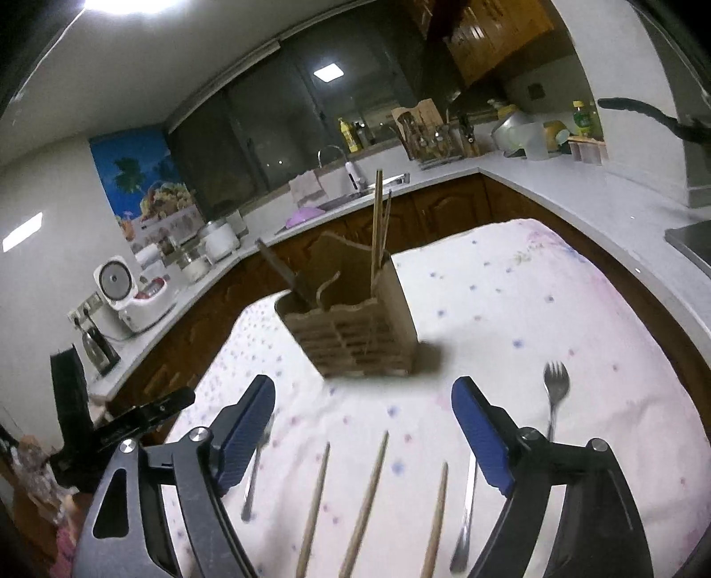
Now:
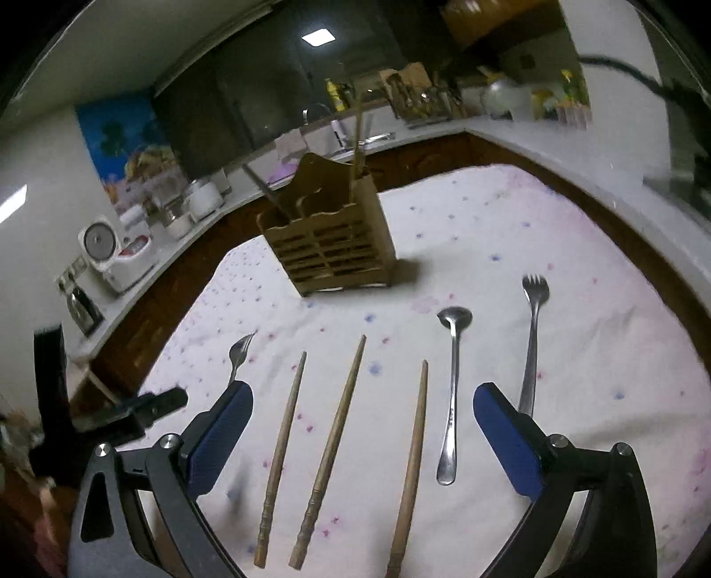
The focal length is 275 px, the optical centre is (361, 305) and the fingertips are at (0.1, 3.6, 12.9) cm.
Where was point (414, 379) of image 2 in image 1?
[435, 480]
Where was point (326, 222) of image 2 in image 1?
[347, 316]
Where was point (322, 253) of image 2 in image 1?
[344, 343]
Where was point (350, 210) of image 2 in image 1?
[372, 308]
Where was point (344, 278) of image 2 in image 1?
[366, 365]
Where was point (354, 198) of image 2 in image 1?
[375, 293]
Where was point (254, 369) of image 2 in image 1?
[278, 454]
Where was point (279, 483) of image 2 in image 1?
[308, 566]
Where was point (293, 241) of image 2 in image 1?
[313, 330]
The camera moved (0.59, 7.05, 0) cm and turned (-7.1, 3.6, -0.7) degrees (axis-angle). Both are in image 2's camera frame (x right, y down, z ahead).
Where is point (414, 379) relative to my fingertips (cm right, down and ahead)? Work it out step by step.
Same point in image 1: (435, 480)
Lens distortion: too large to triangulate
Depth by eye ≈ 23.0 cm
Right of the camera ≈ 4.7 cm
Down from the camera ≈ 6.4 cm
From the fingertips = (right, down, depth) − fingertips = (4.7, 6.4, 23.0) − (0.1, 3.6, 12.9) = (4.6, 2.8, 10.1) cm
If I closed now, would that point be between the fingertips? no
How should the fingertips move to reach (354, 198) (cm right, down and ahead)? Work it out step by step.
Same point in image 1: (375, 293)
Lens distortion: too large to triangulate
Depth by eye ≈ 28.0 cm
Right of the camera ≈ -0.7 cm
Down from the camera ≈ -11.5 cm
From the fingertips = (right, down, depth) − fingertips = (-0.7, -11.5, 28.0) − (0.1, 3.6, 12.9) = (-0.8, -15.1, 15.1) cm
If I closed now, would that point be between the fingertips? no
